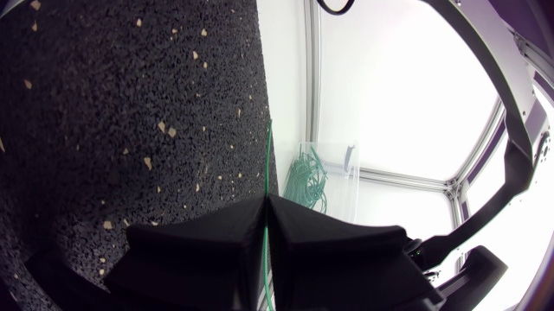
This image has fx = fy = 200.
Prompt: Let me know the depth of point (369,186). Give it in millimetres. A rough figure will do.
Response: 752 mm

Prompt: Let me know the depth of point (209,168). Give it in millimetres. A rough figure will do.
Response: 143 mm

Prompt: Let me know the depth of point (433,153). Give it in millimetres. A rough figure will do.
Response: 583 mm

